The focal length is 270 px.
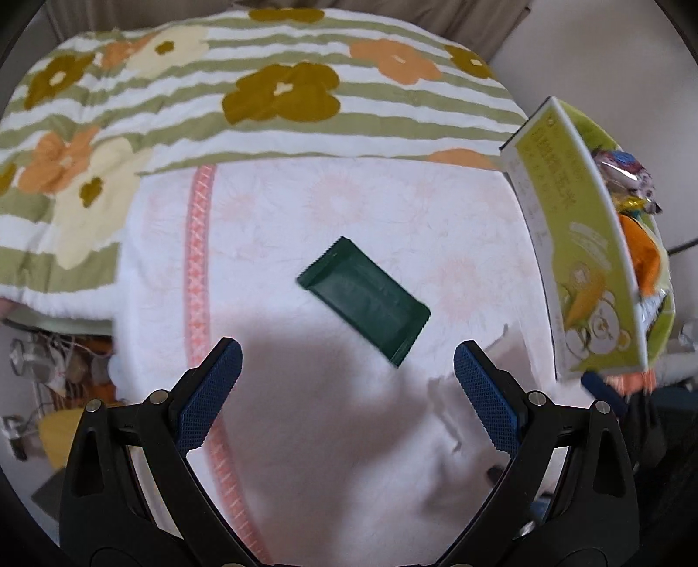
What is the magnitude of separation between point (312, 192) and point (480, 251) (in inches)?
6.59

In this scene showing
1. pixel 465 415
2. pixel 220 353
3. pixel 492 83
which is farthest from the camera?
pixel 492 83

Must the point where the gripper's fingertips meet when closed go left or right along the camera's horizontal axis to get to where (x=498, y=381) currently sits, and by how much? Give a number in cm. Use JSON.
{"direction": "right", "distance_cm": 5.1}

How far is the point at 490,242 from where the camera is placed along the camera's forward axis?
248mm

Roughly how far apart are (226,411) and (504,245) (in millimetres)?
295

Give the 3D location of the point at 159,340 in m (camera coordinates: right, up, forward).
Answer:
(-0.135, -0.053, 0.150)

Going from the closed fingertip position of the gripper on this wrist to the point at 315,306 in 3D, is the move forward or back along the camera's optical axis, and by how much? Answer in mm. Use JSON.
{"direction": "forward", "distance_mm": 58}

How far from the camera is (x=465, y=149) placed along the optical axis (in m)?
0.53

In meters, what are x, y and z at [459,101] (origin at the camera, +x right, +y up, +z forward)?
(0.318, 0.479, 0.622)

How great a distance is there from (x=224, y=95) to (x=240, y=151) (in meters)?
0.18

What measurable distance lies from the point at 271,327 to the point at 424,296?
0.12m

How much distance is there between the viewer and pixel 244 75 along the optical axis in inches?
18.46

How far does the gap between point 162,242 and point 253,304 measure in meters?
0.09

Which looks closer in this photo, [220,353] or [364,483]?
[220,353]

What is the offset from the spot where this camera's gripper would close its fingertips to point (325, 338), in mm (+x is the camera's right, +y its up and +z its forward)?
(-16, -15, 53)

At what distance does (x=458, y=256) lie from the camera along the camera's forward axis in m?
0.23

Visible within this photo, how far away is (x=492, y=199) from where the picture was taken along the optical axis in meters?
0.27

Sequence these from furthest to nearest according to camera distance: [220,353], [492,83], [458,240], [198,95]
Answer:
[492,83] → [198,95] → [458,240] → [220,353]

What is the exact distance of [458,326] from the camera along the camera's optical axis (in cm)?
21.0

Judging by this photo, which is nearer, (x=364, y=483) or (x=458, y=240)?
(x=364, y=483)

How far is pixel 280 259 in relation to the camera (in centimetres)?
19.4

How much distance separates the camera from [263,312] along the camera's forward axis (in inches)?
7.04

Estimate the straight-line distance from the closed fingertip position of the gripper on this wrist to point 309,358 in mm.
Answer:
60

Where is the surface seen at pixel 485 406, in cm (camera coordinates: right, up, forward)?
(4.7, -4.8, 7.5)

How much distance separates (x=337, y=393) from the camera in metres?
0.17

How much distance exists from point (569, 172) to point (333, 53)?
0.68m

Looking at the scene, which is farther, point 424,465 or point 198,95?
point 198,95
